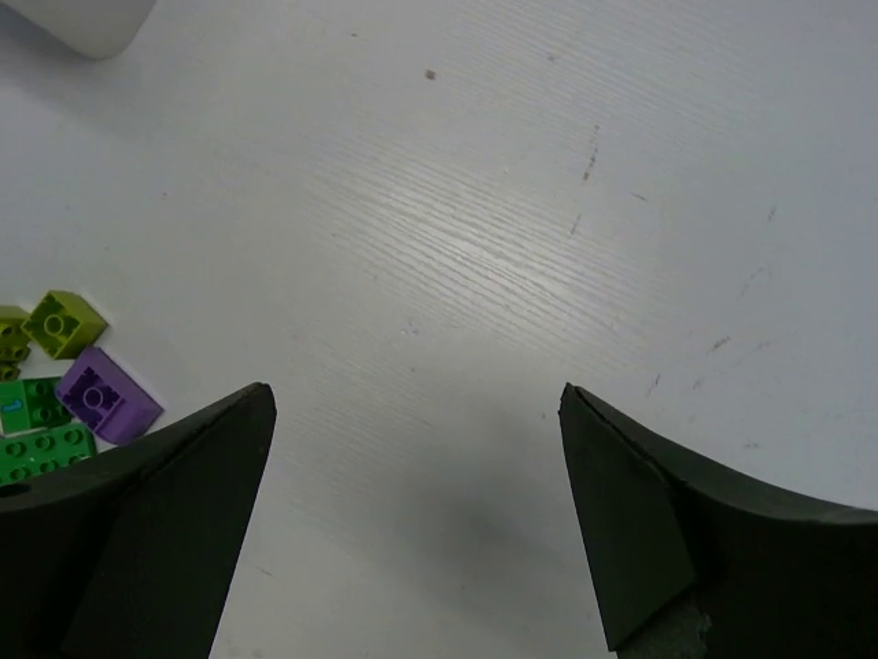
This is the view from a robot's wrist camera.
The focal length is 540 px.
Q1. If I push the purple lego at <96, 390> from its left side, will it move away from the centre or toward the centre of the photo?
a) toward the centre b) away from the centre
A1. a)

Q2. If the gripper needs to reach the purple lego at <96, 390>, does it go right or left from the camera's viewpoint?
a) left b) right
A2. a)

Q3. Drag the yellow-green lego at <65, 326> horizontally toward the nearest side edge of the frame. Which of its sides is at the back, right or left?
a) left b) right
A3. b)

